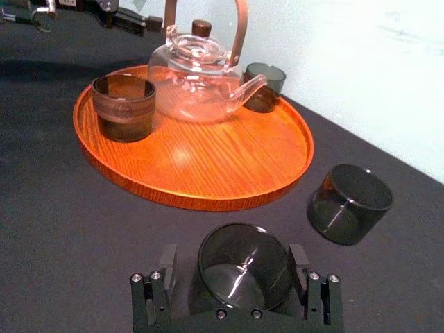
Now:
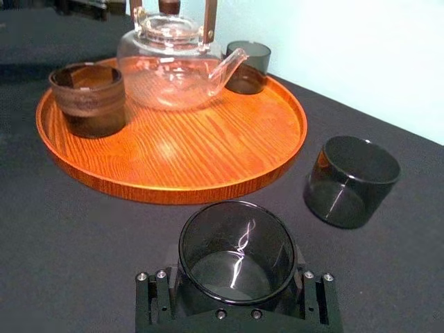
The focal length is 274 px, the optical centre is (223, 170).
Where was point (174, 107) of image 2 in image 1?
[195, 119]
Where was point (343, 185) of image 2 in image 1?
[343, 206]
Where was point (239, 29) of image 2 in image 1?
[256, 49]
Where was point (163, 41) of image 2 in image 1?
[191, 60]
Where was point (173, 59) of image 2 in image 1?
[198, 76]
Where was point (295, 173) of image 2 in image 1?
[300, 190]
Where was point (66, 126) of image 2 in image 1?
[99, 129]
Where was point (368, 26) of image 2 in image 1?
[375, 63]
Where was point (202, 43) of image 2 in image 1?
[228, 66]
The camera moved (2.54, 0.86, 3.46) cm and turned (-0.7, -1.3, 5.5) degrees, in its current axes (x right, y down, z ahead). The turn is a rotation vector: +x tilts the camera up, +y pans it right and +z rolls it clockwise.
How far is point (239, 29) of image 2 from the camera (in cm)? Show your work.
In image 1: (256, 49)
Lens distortion: small
Corrected for the turn = (256, 49) rotated by (0.7, 1.3, -5.5) degrees = (250, 42)
Disparity in y = 42 - 29 = 13 px
Pixels from centre = 42 - 170 = -128 px
Depth = (focal length * move down - pixels from centre * move ahead) / disparity = (274 * 0.86 - (-128) * 3.46) / 13 = (235.64 - (-442.88)) / 13 = 678.52 / 13 = 52.2 cm
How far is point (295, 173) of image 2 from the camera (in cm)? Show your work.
In image 1: (300, 190)
Lens distortion: small
Corrected for the turn = (300, 190) rotated by (0.7, 1.3, -5.5) degrees = (308, 179)
Disparity in x = 308 - 295 = 13 px
Pixels from centre = 308 - 223 = 85 px
Depth = (focal length * move right - pixels from centre * move ahead) / disparity = (274 * 2.54 - 85 * 3.46) / 13 = (695.96 - 294.1) / 13 = 401.86 / 13 = 30.9 cm
